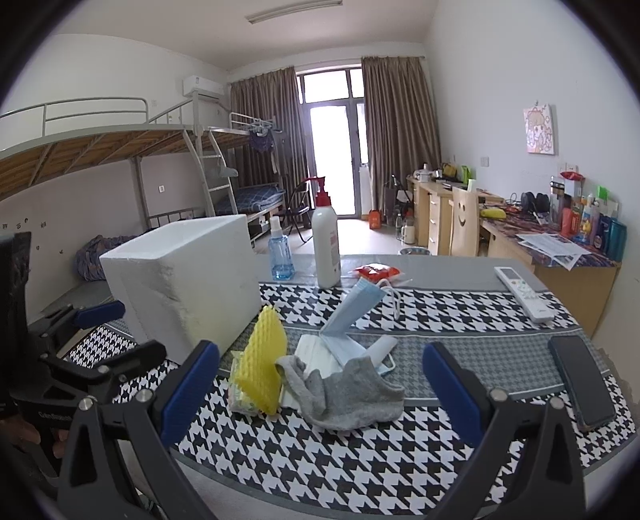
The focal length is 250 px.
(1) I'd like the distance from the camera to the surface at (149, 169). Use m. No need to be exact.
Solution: 2.17 meters
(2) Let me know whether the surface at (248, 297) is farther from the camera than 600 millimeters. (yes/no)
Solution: no
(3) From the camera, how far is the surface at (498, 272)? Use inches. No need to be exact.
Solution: 16 inches
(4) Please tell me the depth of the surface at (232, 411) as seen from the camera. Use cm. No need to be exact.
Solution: 21 centimeters
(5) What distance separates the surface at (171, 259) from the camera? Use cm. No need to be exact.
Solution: 22 centimeters
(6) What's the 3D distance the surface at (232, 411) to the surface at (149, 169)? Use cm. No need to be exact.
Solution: 305 centimeters
